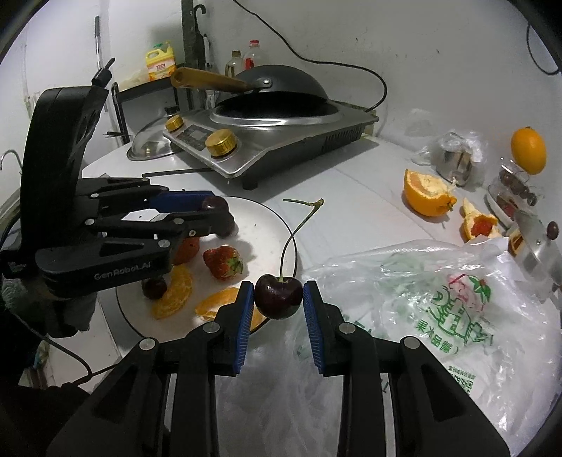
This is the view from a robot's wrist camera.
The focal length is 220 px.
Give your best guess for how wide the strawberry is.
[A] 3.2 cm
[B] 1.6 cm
[A] 3.2 cm
